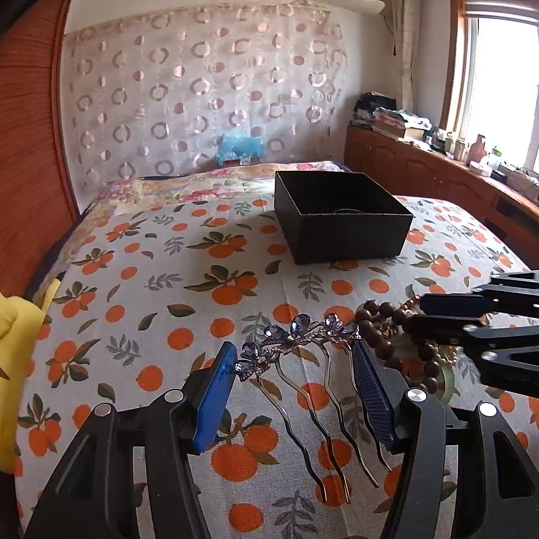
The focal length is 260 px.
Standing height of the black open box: 57 millimetres
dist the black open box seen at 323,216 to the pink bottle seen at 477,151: 1639 millimetres
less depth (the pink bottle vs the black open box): the black open box
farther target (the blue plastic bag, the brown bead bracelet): the blue plastic bag
